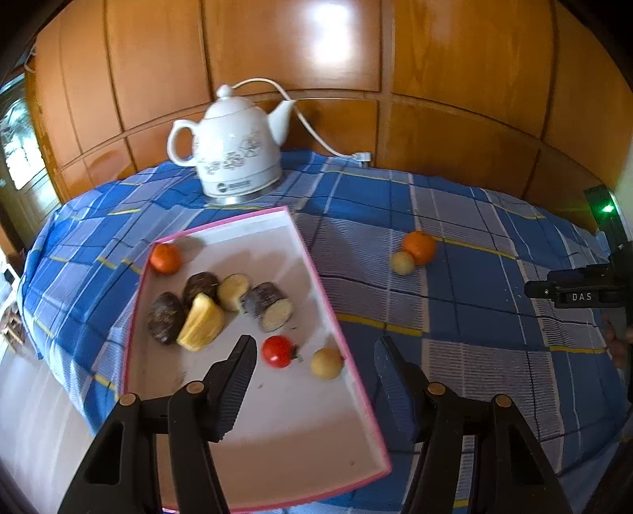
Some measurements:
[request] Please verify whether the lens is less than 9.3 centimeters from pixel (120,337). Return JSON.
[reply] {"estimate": false}
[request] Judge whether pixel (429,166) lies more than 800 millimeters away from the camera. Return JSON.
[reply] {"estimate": false}
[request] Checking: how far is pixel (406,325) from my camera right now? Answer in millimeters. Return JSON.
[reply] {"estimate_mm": 213}
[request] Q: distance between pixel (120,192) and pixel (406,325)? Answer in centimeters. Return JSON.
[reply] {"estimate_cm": 76.2}
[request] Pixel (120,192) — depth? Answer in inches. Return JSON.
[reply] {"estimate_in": 19.8}
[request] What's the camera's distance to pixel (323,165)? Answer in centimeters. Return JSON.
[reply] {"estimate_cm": 46.6}
